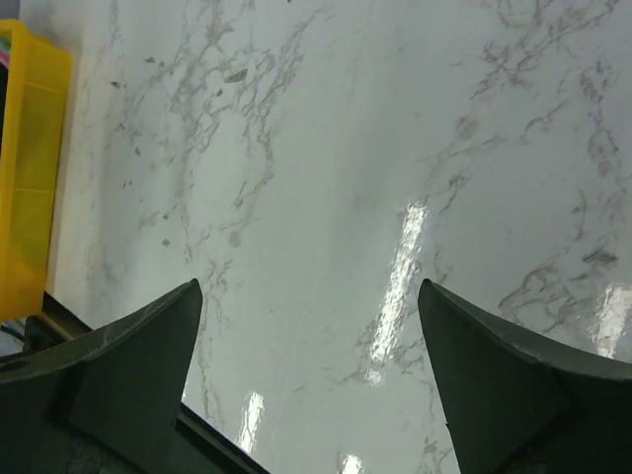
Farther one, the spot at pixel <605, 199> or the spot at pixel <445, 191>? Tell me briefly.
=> It's the spot at pixel <445, 191>.
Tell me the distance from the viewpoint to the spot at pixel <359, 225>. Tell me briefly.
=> The spot at pixel <359, 225> sits about 25.8 cm away.
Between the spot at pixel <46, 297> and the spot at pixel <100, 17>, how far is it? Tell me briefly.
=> Looks like 36.4 cm.
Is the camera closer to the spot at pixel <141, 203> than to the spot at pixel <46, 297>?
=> yes
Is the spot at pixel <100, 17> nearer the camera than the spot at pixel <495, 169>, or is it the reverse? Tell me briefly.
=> Closer: the spot at pixel <495, 169>
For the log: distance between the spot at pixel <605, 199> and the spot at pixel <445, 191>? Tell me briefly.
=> Roughly 7.7 cm in a straight line.
